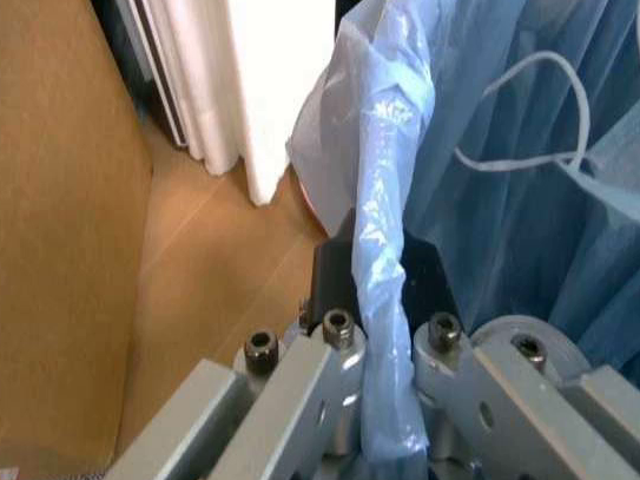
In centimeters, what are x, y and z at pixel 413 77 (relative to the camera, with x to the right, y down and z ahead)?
(2.8, -3.7, 11.4)

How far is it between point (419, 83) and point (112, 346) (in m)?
0.445

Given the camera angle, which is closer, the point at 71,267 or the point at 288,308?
the point at 71,267

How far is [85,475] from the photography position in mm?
425

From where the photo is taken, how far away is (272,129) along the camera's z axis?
0.496 m

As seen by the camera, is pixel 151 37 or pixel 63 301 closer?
pixel 63 301

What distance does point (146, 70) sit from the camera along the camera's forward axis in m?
0.631

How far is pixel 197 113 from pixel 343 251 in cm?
45.7

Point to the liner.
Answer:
[378, 252]

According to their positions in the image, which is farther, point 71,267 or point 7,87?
point 71,267

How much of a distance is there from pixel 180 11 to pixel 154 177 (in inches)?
9.12

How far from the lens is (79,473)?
1.364 feet

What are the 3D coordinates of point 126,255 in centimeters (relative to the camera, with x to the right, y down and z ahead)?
(-24.3, 1.4, 49.1)

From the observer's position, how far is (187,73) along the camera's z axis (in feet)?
1.568

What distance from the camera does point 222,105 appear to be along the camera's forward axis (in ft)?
1.653

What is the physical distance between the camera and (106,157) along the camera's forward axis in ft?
1.469

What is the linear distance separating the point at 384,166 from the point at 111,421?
0.446m

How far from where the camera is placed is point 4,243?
0.954 feet
